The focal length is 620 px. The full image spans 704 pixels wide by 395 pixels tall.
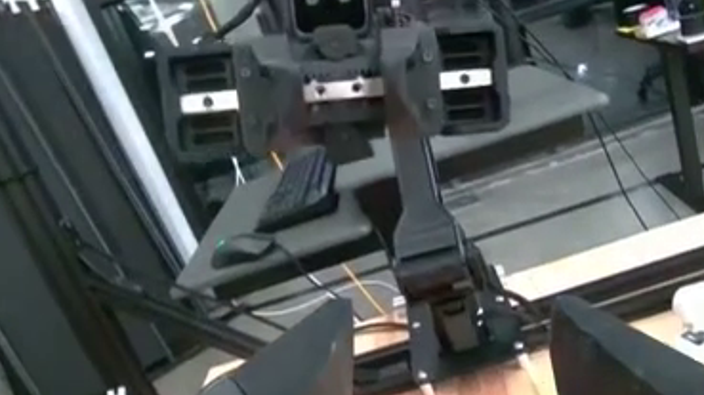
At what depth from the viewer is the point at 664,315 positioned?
626 mm

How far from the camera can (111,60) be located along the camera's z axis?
358.7 cm

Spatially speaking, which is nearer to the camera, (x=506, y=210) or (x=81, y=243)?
(x=81, y=243)

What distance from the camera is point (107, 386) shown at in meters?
0.678

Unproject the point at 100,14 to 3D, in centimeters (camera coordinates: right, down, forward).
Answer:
(-141.3, -103.2, 362.9)

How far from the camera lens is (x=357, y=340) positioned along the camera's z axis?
0.800 metres

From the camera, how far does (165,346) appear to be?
9.454 ft

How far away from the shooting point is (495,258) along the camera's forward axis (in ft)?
9.295

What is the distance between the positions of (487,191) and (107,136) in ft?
6.992

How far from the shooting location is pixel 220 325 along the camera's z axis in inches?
26.41

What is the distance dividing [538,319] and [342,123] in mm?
444

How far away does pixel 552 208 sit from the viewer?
3.118 metres

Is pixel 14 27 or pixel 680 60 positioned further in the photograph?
pixel 14 27

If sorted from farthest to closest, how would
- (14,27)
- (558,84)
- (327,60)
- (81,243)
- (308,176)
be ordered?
(14,27), (308,176), (558,84), (81,243), (327,60)

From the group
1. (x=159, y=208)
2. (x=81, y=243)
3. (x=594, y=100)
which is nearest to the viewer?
(x=81, y=243)

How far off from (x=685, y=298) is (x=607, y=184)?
9.207 feet

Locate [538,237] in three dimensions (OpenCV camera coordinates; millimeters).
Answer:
(895, 191, 2889)

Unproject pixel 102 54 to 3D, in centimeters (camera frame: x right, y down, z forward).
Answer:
(-136.5, -78.4, 352.8)

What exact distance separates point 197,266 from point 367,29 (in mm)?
823

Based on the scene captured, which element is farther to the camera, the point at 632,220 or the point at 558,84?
the point at 632,220

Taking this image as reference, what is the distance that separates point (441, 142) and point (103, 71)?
2.944 meters

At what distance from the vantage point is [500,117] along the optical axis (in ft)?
1.129

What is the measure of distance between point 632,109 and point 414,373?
3443 millimetres
